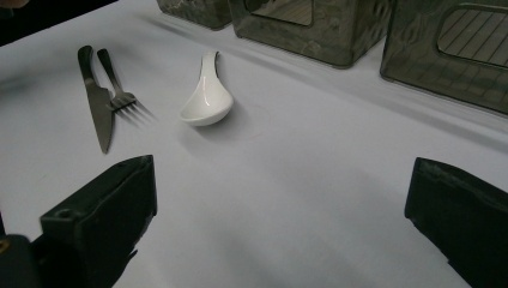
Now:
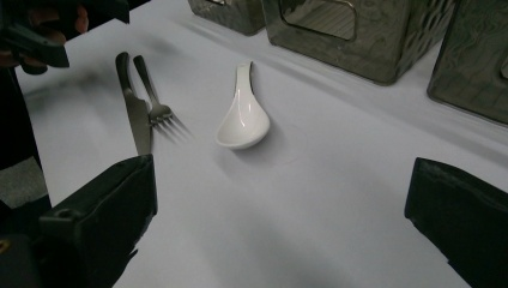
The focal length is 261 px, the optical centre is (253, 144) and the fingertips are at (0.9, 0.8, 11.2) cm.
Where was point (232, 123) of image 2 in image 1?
[196, 103]
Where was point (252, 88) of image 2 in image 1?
[217, 73]
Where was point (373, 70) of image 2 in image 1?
[332, 55]
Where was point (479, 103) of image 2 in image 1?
[425, 80]
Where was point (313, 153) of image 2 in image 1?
[275, 128]
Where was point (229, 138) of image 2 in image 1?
[192, 115]
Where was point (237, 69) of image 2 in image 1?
[203, 57]
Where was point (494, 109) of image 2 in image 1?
[437, 84]
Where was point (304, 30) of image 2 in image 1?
[267, 19]
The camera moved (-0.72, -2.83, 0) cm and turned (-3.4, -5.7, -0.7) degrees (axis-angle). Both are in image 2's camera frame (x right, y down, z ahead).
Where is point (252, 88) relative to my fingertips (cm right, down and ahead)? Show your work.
Same point in image 1: (217, 73)
Lens distortion: small
Without the rotation = (217, 73) rotated by (3.4, 5.7, 0.7) degrees = (244, 56)
Shift in y = 56 − 88 = -32 px
Pixels from centre = 56 − 144 = -88 px
Depth = (focal length × move down − pixels from centre × move ahead) / shift = (261 × (-2.83) − (-88) × 0) / (-32) = (-738.63 − 0) / (-32) = -738.63 / (-32) = 23.1 cm
Right of the camera = (x − centre x) × depth / focal length = (252 − 253) × 23.1 / 261 = -0.1 cm
Down from the camera = (y − centre y) × depth / focal length = (88 − 144) × 23.1 / 261 = -5.0 cm
Offset = (right, down, depth) − fingertips = (-0.1, -5.0, 23.1) − (0.9, 0.8, 11.2) = (-1.0, -5.8, 11.9) cm
If I closed now, would that point be between the fingertips? no
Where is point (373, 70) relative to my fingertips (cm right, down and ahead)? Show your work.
Same point in image 1: (332, 55)
Lens distortion: small
Without the rotation = (332, 55) rotated by (3.4, 5.7, 0.7) degrees = (365, 35)
Shift in y = 35 − 70 = -35 px
Pixels from centre = 35 − 144 = -109 px
Depth = (focal length × move down − pixels from centre × move ahead) / shift = (261 × (-2.83) − (-109) × 0) / (-35) = (-738.63 − 0) / (-35) = -738.63 / (-35) = 21.1 cm
Right of the camera ≈ 9.8 cm
Down from the camera ≈ -6.1 cm
Offset = (right, down, depth) − fingertips = (9.8, -6.1, 21.1) − (0.9, 0.8, 11.2) = (8.9, -6.9, 9.9) cm
If I closed now, would that point be between the fingertips? no
